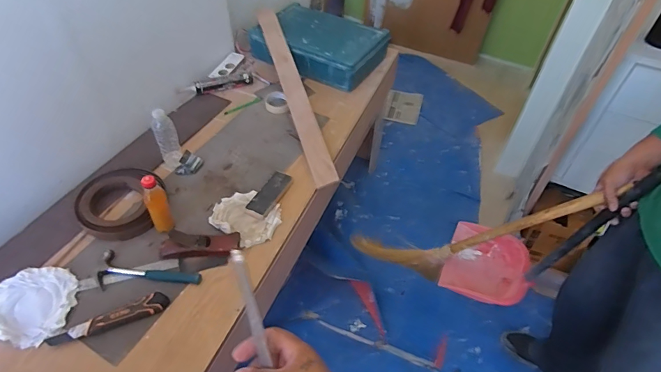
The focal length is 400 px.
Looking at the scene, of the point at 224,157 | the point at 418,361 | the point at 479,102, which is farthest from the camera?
the point at 479,102

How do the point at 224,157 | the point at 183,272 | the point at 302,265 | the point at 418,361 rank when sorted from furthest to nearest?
the point at 302,265 → the point at 418,361 → the point at 224,157 → the point at 183,272

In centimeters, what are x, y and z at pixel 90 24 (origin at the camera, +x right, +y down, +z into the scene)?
(-70.2, -47.5, 118.6)

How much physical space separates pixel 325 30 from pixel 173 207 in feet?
3.004

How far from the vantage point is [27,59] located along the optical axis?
1080 mm

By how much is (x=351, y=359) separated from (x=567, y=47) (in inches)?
58.11

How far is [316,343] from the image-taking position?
4.692 ft

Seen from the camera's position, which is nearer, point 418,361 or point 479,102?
point 418,361

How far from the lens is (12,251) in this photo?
3.194 feet

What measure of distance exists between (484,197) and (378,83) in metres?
1.047

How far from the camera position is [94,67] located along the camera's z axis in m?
1.234

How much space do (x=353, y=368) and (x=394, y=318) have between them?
0.803ft

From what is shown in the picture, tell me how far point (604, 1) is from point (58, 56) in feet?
5.878

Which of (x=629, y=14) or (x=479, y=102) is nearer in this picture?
(x=629, y=14)

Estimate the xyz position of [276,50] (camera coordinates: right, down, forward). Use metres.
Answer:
(-0.192, -0.482, 1.437)

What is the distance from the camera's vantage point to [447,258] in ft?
4.323

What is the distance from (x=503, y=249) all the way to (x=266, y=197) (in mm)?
817

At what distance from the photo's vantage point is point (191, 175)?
3.875ft

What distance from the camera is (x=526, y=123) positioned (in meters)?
1.903

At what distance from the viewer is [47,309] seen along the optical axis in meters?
0.874

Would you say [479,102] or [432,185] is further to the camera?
[479,102]

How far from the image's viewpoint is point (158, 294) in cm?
91.7

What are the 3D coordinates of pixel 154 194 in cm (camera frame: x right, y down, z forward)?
(-41.1, 1.9, 94.5)
